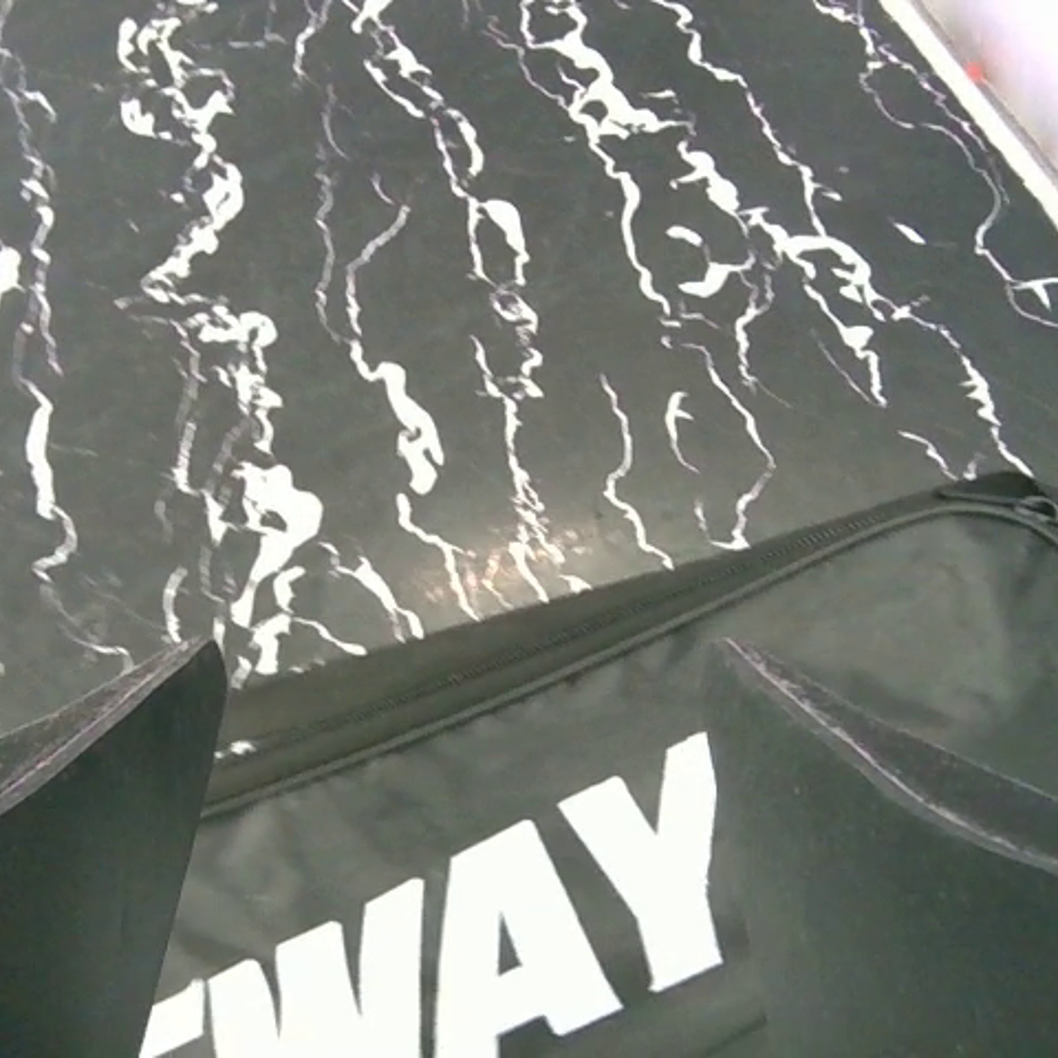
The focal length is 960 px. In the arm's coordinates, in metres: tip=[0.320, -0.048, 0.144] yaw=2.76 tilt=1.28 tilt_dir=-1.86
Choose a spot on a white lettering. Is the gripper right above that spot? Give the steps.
White lettering: pixel (505, 893)
Where the gripper would land: (590, 775)
Gap right in the image: about -0.022 m
Gap up in the image: about -0.028 m
Image right, in the arm's axes = (cos(yaw), sin(yaw)) = (cos(2.76), sin(2.76)) = (-0.928, 0.372)
Image up, in the arm's axes = (-sin(yaw), cos(yaw)) = (-0.372, -0.928)
Move = gap right * image right + gap up * image up = -0.022 * (-0.928, 0.372) + (-0.028) * (-0.372, -0.928) = (0.031, 0.018) m
New position = tip + move = (0.320, -0.048) + (0.031, 0.018) = (0.351, -0.030) m
Length of the move = sqrt(0.031^2 + 0.018^2) = 0.036 m
Lined up (within 0.02 m)? 0.036 >= 0.02, so no
